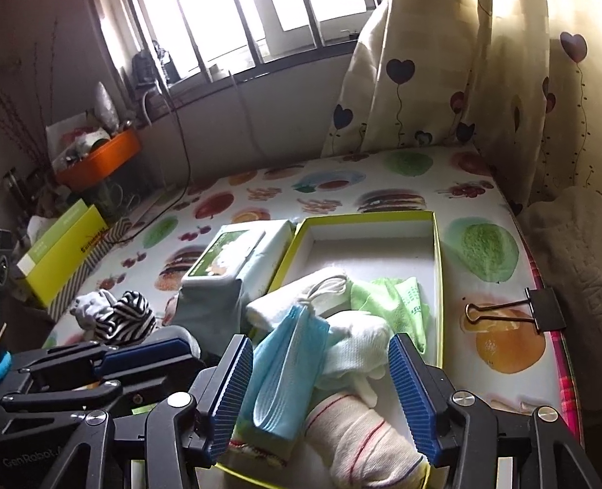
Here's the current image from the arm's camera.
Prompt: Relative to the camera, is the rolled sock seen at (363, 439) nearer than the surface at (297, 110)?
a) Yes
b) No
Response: a)

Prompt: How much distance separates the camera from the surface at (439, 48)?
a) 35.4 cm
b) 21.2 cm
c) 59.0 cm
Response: a)

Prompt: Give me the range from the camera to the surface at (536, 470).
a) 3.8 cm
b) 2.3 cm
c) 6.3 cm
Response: a)

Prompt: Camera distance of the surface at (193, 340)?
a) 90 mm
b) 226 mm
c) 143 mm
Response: b)

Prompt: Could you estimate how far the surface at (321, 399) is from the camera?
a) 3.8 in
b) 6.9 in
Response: b)

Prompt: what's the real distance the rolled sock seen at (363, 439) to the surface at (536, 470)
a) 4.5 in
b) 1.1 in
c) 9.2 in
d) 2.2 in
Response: a)

